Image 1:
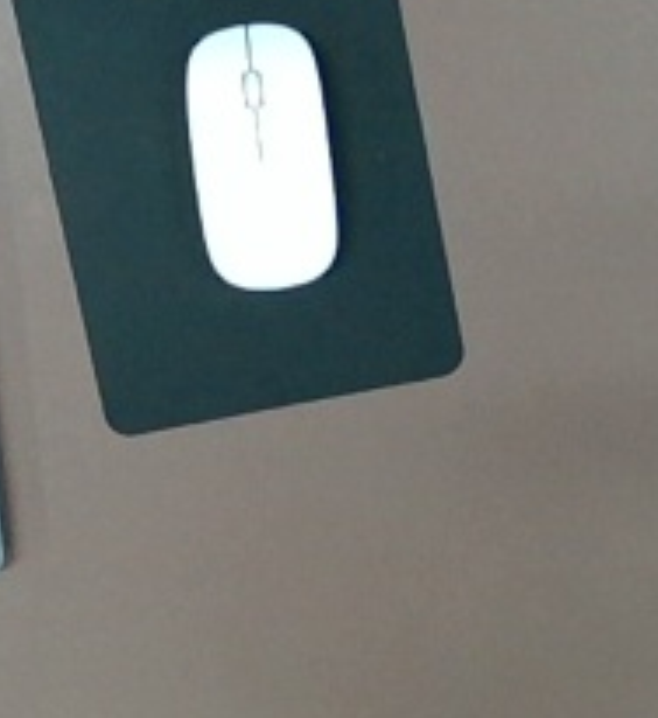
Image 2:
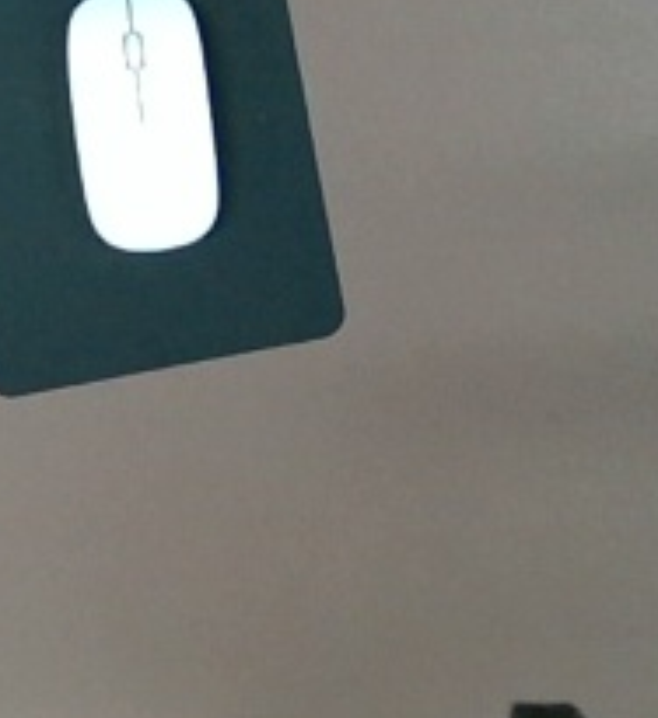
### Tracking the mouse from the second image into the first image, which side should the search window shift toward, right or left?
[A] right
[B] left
[A] right

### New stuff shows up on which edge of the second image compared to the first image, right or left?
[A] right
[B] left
[A] right

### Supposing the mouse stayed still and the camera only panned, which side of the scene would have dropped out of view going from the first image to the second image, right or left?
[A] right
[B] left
[B] left

